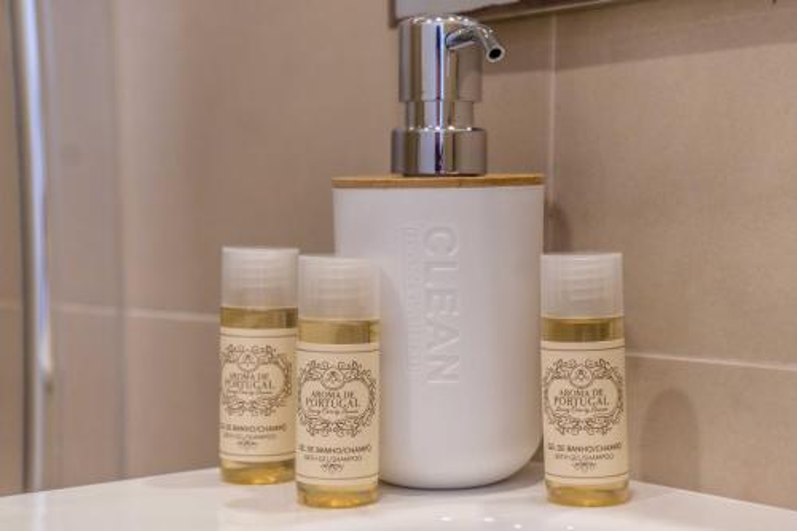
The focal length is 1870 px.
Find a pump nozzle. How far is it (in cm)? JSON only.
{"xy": [442, 96], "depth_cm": 66.5}
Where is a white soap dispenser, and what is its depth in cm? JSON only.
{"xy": [451, 273], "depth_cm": 65.2}
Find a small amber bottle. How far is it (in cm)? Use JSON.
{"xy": [585, 378], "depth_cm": 62.8}
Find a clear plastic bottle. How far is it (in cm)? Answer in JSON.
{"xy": [338, 381], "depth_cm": 63.1}
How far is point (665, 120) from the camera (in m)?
0.666
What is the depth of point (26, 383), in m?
0.838
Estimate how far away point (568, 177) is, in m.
0.699
